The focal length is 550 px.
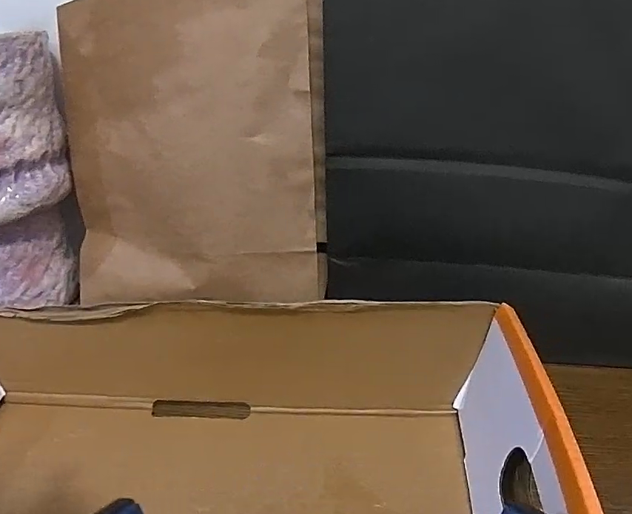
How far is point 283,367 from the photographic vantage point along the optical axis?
0.948ft

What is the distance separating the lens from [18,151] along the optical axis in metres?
0.372

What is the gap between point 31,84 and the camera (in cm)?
37.2

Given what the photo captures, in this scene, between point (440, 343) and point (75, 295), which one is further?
point (75, 295)

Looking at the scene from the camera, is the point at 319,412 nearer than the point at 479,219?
Yes

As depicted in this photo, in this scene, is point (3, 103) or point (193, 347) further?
point (3, 103)

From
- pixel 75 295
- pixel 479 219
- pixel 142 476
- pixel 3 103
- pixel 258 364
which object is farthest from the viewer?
pixel 75 295

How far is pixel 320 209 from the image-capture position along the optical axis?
1.286 feet

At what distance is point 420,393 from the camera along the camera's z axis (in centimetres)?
28.7

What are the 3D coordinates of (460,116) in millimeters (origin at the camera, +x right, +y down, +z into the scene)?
(82, -84, 304)

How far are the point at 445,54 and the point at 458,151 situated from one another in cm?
5.8

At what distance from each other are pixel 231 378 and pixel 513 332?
0.152m

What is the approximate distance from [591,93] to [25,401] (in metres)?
0.393

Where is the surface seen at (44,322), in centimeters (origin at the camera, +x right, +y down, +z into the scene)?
(-15.8, 3.2, 29.3)

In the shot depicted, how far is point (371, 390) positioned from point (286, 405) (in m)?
0.049

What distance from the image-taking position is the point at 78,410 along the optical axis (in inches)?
12.00

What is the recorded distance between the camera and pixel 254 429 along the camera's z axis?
286 mm

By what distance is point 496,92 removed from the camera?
296 mm

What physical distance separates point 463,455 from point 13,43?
41.5 cm

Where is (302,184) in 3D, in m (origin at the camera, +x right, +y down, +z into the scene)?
(-0.009, -0.051, 0.380)

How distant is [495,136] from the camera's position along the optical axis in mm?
304

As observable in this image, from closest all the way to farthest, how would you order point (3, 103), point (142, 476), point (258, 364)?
point (142, 476) → point (258, 364) → point (3, 103)

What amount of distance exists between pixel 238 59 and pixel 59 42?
0.541ft
